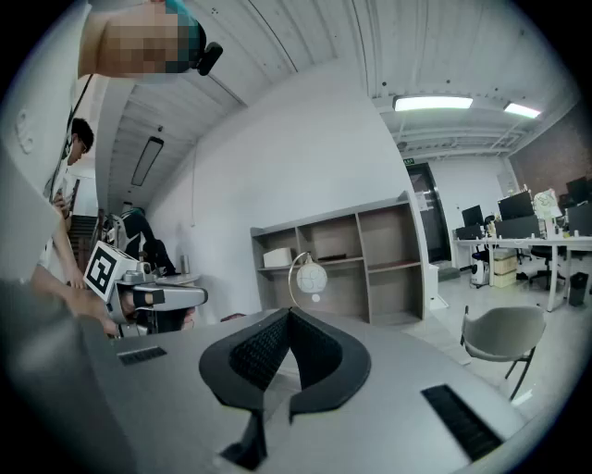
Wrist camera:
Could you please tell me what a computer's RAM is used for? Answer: RAM temporarily holds the data and programs that the computer is currently using so they can be accessed quickly.
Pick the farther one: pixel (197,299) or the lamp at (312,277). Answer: the lamp at (312,277)
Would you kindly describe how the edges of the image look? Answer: The corners are dark and the view is curved, as is typical of a fisheye lens.
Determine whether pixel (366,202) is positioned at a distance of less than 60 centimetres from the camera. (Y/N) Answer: N
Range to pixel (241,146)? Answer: roughly 117.3 centimetres
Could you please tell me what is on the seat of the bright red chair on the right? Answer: The chair on the right is actually grey rather than bright red, and its seat looks empty.
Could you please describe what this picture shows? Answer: This is a wide, curved view of an office-like room, with a dark gripper over a grey surface in front, people on the left, a shelving unit in the middle, and a chair and desks with monitors on the right.
